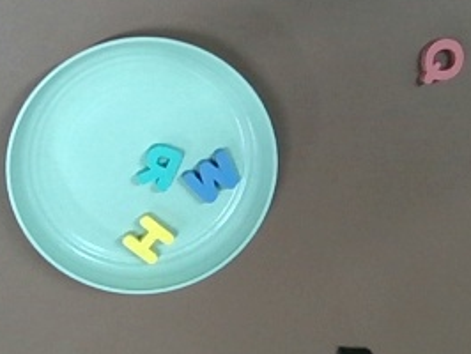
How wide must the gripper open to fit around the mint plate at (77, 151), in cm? Best guess: 20 cm.
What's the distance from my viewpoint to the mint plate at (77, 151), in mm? Around 517 mm.
